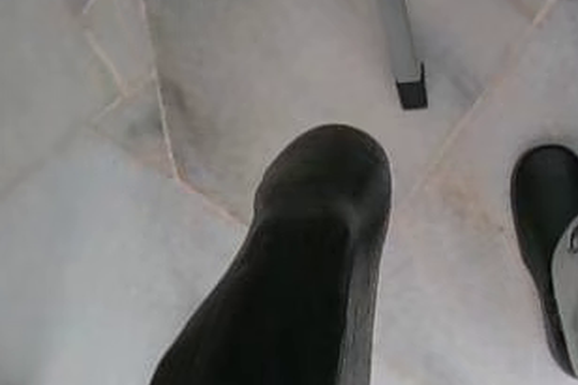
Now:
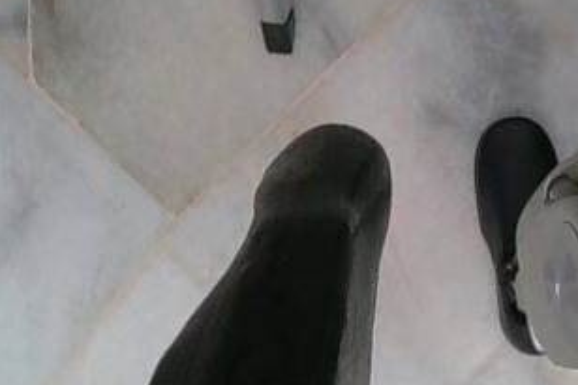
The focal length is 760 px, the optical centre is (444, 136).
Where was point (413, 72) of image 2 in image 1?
[549, 105]
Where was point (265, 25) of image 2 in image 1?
[400, 84]
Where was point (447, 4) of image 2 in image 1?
[571, 33]
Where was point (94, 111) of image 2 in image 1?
[242, 198]
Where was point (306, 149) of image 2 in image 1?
on the gripper
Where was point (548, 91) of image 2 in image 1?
out of view
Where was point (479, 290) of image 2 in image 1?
out of view
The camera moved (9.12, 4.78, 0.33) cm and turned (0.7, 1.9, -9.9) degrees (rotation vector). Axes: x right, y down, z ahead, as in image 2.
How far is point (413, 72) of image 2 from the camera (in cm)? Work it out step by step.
Same point in image 1: (549, 105)
Lens distortion: small
With the camera's turn undone = (549, 105) rotated by (-0.7, -1.9, 9.9) degrees = (526, 131)
Shift in x = 526 - 413 = 113 px
Pixels from centre = 526 - 444 = 82 px
Depth = (focal length * move right - pixels from centre * move ahead) / shift = (760 * 9.12 - 82 * 0.33) / 113 = (6931.2 - 27.06) / 113 = 6904.14 / 113 = 61.1 cm
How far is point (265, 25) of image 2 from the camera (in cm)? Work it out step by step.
Same point in image 1: (400, 84)
Lens distortion: small
With the camera's turn undone = (400, 84) rotated by (-0.7, -1.9, 9.9) degrees = (384, 84)
Shift in x = 384 - 265 = 119 px
Pixels from centre = 384 - 444 = -60 px
Depth = (focal length * move right - pixels from centre * move ahead) / shift = (760 * 9.12 - (-60) * 0.33) / 119 = (6931.2 - (-19.8)) / 119 = 6951 / 119 = 58.4 cm
